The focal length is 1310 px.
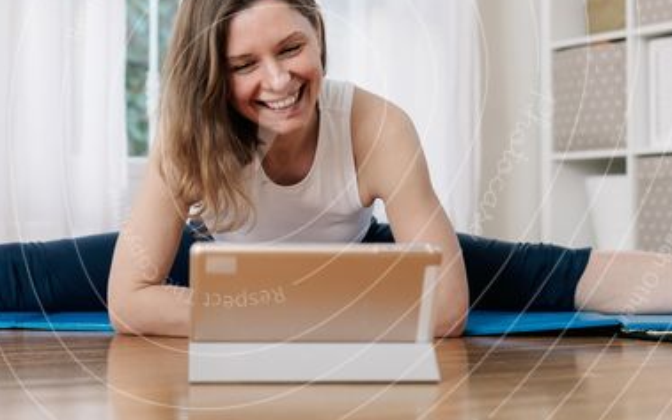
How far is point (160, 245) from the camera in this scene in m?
1.44

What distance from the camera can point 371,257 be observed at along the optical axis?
106 cm

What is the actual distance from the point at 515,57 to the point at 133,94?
1.16 m

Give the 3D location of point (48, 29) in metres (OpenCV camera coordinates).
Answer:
(-0.61, -0.39, 2.77)

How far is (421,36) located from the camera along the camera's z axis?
347 cm

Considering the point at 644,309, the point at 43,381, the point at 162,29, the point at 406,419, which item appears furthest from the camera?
the point at 162,29

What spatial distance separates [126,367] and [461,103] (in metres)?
2.45

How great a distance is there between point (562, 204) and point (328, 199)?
216 centimetres

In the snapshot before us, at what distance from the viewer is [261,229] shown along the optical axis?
1595 mm

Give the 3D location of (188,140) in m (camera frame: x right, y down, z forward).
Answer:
(-0.16, -0.08, 1.43)

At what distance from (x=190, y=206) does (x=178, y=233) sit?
0.03m

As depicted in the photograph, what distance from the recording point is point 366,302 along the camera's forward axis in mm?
1099

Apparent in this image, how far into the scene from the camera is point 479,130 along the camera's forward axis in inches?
145

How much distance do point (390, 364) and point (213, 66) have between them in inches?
18.0

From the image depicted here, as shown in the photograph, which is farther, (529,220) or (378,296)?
(529,220)

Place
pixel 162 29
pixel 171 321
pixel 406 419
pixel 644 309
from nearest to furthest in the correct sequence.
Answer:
pixel 406 419 → pixel 171 321 → pixel 644 309 → pixel 162 29

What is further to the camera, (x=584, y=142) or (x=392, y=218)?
(x=584, y=142)

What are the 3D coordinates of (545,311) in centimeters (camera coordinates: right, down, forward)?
(28, 14, 178)

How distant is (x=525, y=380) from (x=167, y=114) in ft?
1.78

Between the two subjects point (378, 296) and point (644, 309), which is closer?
point (378, 296)

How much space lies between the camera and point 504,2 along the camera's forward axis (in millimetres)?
3699

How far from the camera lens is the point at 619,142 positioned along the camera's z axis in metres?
3.40

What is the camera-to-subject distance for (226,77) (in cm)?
145
